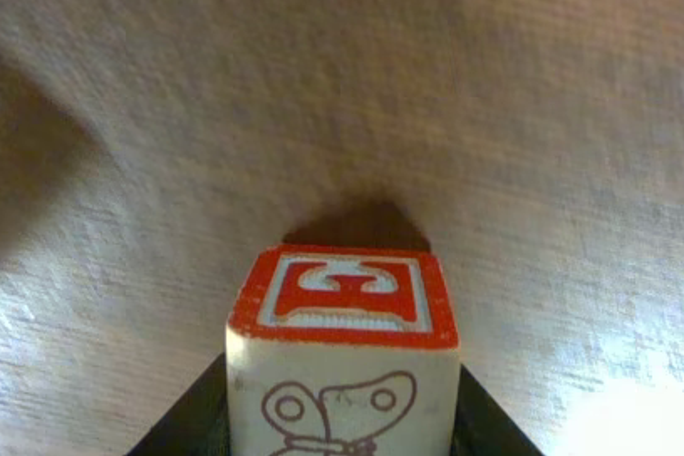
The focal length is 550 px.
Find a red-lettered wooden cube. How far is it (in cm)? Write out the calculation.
Pixel: (342, 337)
Edges: (228, 365), (458, 365)
Apparent span = 458 - 228 = 230 px
True span ≈ 2.9 cm
Distance = focal length × true span / apparent span = 550 × 2.9 / 230 = 6.9 cm
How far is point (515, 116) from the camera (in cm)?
8.5
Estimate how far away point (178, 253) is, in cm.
9.8
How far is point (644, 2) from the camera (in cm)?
7.9
